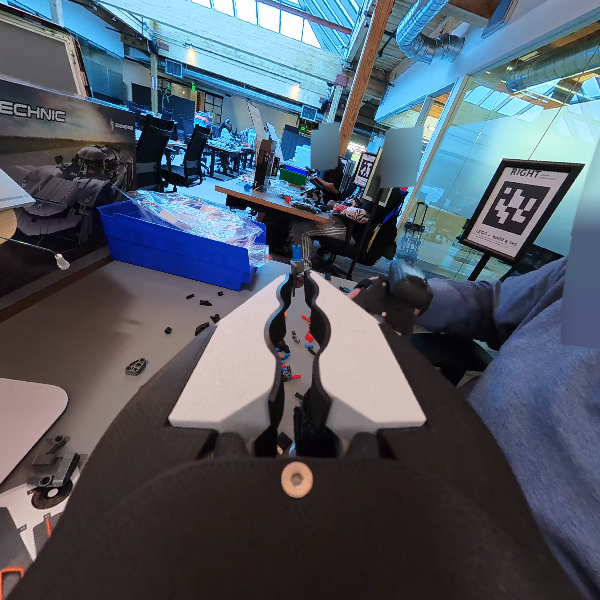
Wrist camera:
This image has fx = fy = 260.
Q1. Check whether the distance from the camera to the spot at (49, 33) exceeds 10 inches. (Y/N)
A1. Y

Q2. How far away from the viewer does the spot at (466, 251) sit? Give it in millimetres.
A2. approx. 3769 millimetres

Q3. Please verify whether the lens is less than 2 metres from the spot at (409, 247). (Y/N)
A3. N

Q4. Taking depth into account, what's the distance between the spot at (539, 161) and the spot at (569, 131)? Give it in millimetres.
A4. approx. 1820 millimetres

